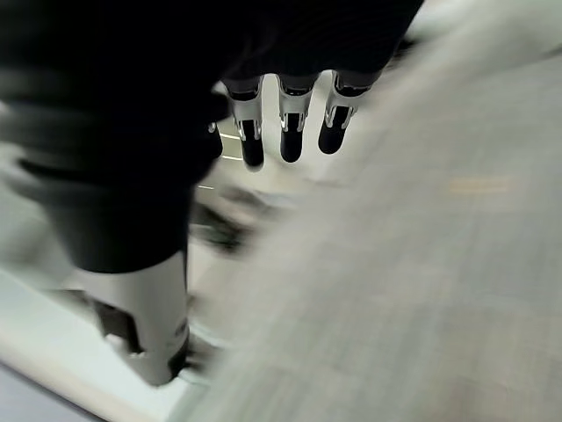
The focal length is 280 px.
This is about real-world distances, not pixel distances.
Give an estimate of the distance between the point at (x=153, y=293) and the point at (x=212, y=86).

Somewhere around 10.8 cm.

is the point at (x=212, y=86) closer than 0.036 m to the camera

no

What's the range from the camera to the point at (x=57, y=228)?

10.0 cm.

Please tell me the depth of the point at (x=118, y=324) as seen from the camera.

14.6 cm from the camera.

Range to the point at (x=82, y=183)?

The depth is 8.5 cm.

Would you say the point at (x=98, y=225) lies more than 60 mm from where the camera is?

yes

